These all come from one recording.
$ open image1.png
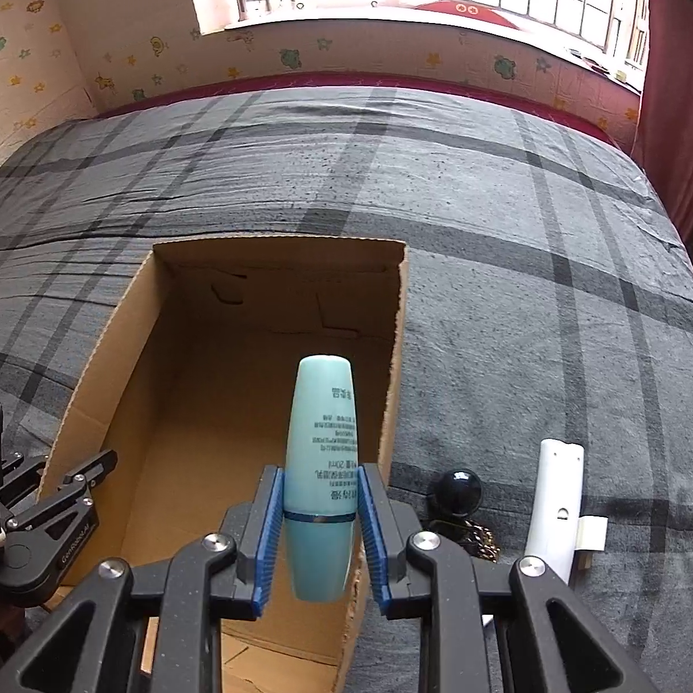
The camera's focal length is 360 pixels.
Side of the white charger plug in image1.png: right.
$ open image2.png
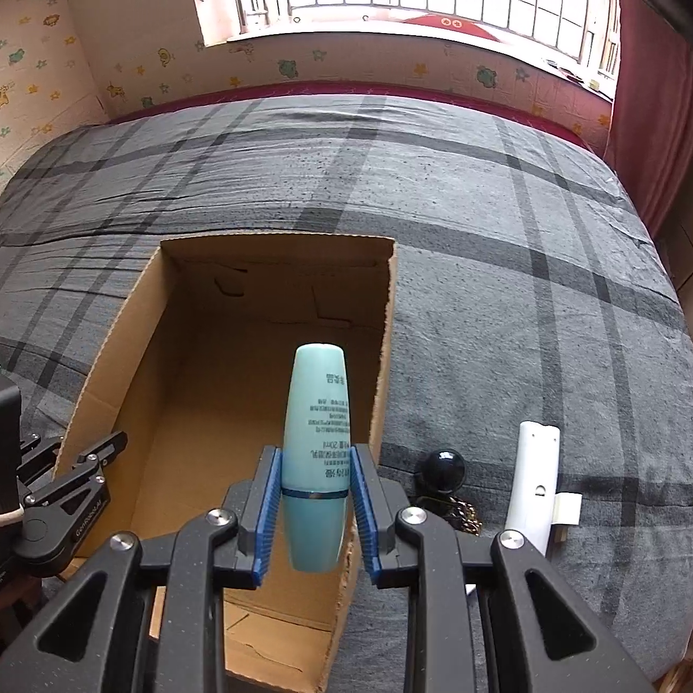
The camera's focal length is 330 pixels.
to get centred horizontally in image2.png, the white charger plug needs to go left.
